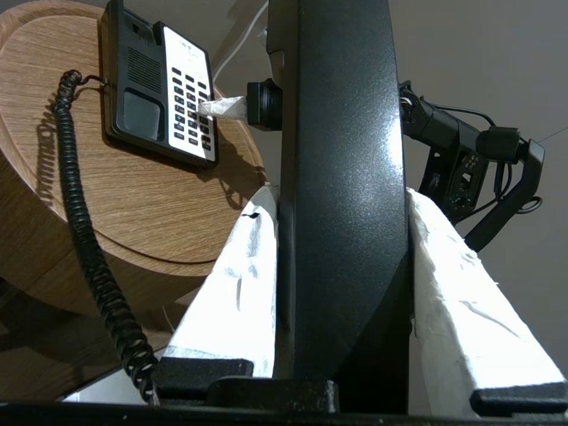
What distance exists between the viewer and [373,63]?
0.113 m

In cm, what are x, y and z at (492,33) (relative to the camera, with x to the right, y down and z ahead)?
(43.2, -37.2, 76.6)

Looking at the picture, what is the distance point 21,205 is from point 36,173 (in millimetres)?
33

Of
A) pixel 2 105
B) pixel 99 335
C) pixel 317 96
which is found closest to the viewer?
pixel 317 96

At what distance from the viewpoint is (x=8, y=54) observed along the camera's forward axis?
16.72 inches

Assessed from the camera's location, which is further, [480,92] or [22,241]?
[480,92]

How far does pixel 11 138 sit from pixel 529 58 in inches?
34.27

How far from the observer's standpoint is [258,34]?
2.920ft

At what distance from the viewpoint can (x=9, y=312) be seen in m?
0.845

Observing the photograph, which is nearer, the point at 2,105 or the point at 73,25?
the point at 2,105

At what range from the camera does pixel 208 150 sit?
21.34 inches

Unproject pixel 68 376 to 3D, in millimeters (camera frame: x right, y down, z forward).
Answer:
(-479, 365, 868)

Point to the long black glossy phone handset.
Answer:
(341,177)

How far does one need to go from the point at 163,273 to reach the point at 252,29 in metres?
0.648

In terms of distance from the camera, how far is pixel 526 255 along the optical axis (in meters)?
0.807

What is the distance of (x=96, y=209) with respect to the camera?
1.358 feet

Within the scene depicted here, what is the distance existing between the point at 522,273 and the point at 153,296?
2.548ft

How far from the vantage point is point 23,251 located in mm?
406
